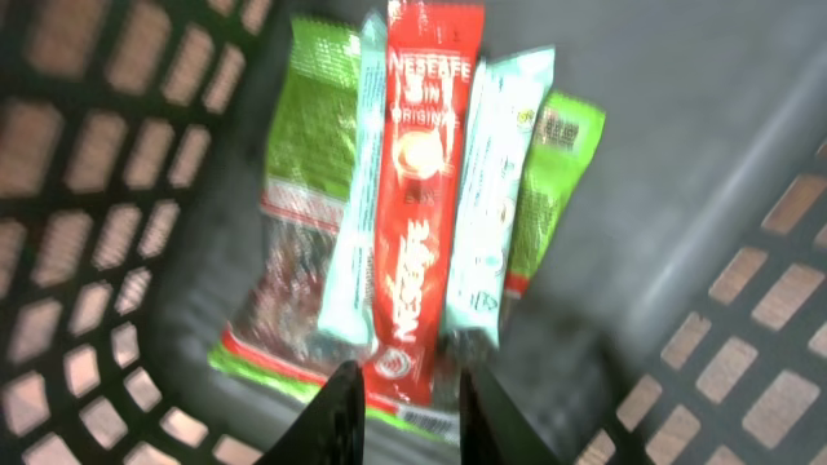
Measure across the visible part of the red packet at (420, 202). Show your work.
Actual size: about 2.9 cm
Endpoints: (378, 200), (454, 205)
Apparent size = sqrt((454 - 378)^2 + (205 - 200)^2) = 76 px
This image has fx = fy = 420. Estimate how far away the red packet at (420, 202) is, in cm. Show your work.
Distance from the camera = focal length * actual size / apparent size = 420 * 2.9 / 76 = 16.0 cm
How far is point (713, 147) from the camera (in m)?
0.191
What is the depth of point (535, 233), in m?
0.188
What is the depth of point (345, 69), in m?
0.178
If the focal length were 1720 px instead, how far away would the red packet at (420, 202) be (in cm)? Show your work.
Distance from the camera = focal length * actual size / apparent size = 1720 * 2.9 / 76 = 65.6 cm
